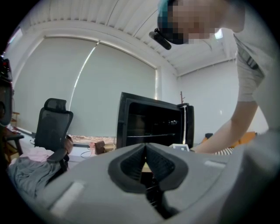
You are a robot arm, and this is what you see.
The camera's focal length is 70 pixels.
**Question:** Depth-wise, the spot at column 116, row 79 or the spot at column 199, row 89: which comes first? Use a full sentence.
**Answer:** Comparing the spot at column 116, row 79 with the spot at column 199, row 89, the nearer to the camera is the spot at column 116, row 79.

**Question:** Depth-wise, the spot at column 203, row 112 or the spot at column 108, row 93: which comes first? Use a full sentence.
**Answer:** Comparing the spot at column 203, row 112 with the spot at column 108, row 93, the nearer to the camera is the spot at column 108, row 93.

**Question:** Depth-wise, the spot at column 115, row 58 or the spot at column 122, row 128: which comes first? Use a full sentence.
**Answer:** Comparing the spot at column 115, row 58 with the spot at column 122, row 128, the nearer to the camera is the spot at column 122, row 128.

